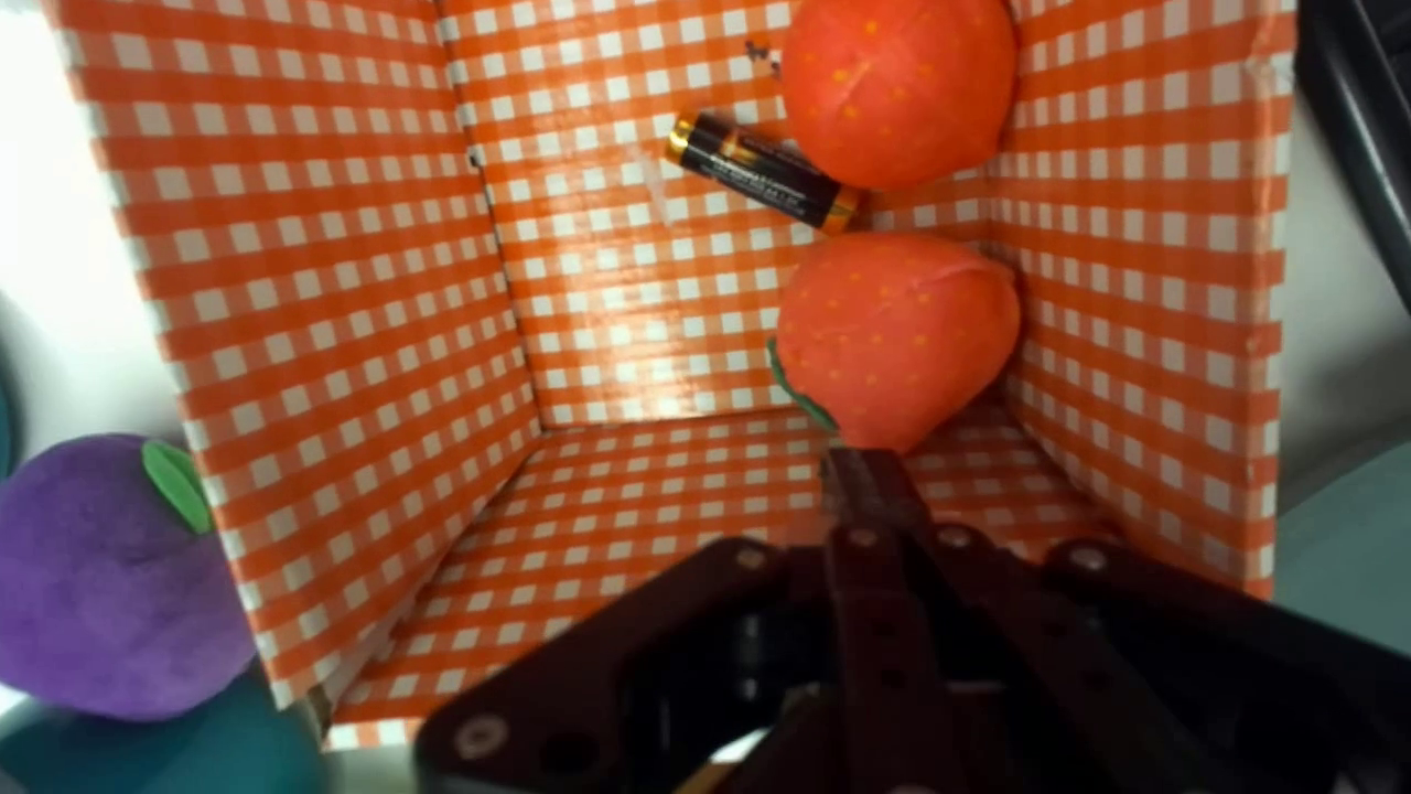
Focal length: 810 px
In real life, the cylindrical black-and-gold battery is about 50 millimetres long.
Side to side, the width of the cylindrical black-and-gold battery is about 15 millimetres.
